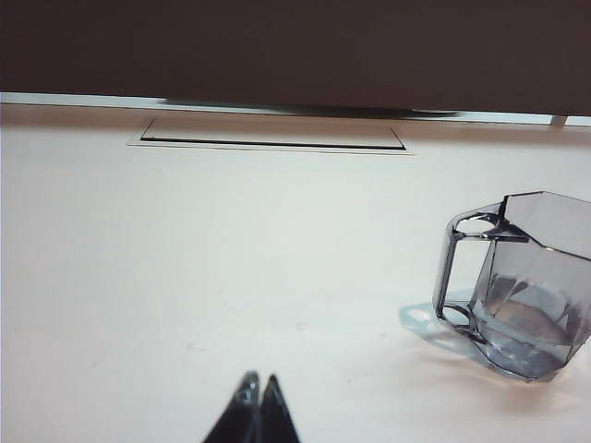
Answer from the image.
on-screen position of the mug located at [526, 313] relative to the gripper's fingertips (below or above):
Above.
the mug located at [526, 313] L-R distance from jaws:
Right 14 cm.
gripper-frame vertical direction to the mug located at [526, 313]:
Down.
